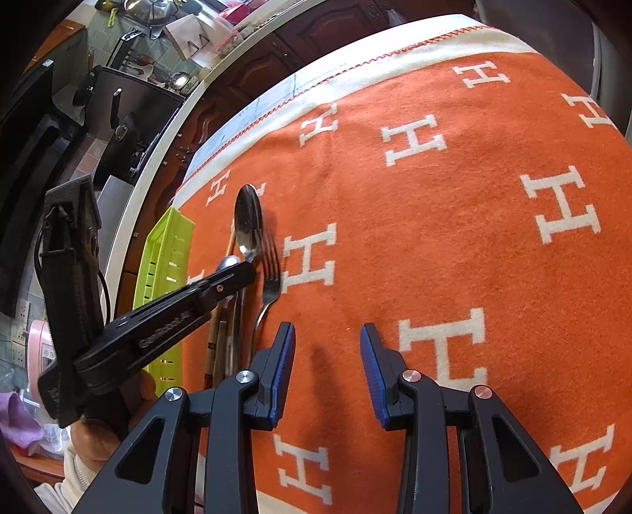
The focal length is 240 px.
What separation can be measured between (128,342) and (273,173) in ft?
0.674

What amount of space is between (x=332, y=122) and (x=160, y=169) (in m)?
0.587

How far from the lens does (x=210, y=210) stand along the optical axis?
29.5 cm

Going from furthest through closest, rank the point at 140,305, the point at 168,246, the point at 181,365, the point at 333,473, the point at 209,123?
the point at 209,123 > the point at 140,305 > the point at 168,246 > the point at 181,365 > the point at 333,473

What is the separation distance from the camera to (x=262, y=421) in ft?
0.206

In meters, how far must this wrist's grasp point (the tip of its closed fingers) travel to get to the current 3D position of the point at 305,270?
0.057

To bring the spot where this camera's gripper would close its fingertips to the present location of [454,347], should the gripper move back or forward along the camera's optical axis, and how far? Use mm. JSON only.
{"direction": "back", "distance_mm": 27}

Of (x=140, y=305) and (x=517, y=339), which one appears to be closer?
(x=517, y=339)

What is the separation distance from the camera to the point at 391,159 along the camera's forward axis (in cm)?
15.6

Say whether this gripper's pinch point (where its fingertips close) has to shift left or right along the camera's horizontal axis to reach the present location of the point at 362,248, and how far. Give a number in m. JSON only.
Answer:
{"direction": "right", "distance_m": 0.021}

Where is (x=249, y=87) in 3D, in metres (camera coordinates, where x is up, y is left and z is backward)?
(0.756, 0.317, -0.750)

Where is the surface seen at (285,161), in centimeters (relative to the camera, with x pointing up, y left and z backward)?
(11.2, 4.2, -22.8)

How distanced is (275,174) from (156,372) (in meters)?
0.252

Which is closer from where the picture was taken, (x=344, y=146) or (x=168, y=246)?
(x=344, y=146)

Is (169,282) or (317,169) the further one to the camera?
(169,282)

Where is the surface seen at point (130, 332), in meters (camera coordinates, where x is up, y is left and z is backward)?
(-0.028, 0.089, -0.081)

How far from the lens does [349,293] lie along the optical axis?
0.145m

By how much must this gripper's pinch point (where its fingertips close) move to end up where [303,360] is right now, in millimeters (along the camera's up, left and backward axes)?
(-21, 16, -20)

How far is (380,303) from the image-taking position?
132mm

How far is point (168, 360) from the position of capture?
0.223 meters

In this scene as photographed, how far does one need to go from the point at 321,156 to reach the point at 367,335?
0.526 feet

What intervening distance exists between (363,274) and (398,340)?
1.75 inches

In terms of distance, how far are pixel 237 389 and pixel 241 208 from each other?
160 mm

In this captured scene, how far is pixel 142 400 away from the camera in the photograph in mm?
103

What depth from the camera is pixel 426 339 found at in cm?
11.2

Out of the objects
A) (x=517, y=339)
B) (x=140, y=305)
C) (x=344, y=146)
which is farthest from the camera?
(x=140, y=305)

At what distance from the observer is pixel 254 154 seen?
27.4 centimetres
